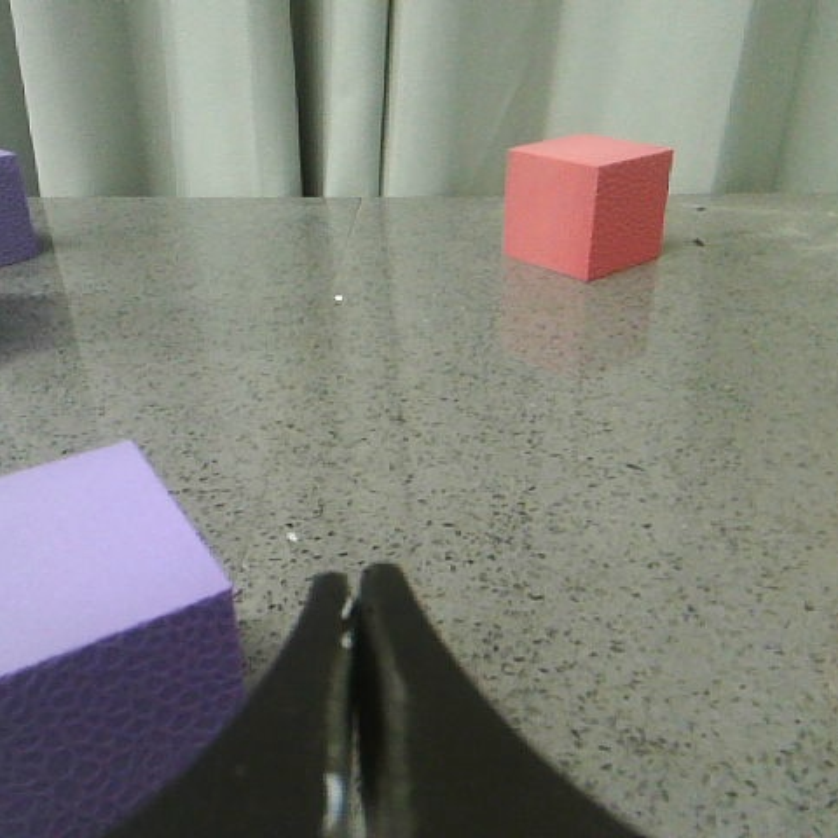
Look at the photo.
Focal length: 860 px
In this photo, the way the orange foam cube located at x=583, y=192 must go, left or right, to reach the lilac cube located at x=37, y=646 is left.
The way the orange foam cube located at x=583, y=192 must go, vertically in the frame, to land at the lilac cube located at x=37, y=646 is down.
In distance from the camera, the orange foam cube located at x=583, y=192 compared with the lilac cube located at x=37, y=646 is farther.
